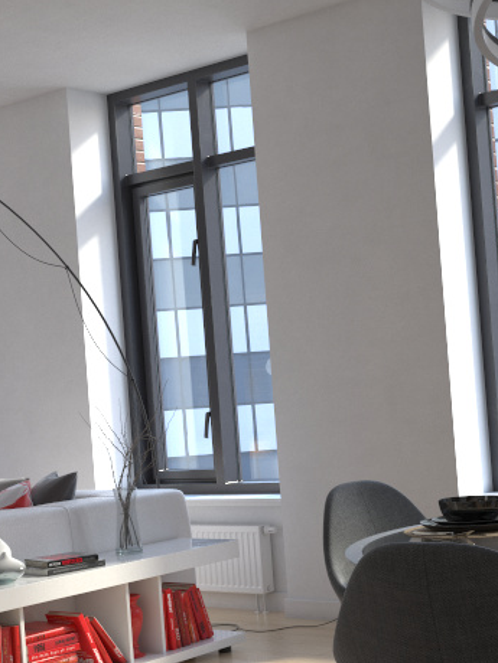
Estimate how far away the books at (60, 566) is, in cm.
516.2
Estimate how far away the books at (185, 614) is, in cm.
571.7
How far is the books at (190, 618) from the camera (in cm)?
565.5
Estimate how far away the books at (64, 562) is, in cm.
514.5
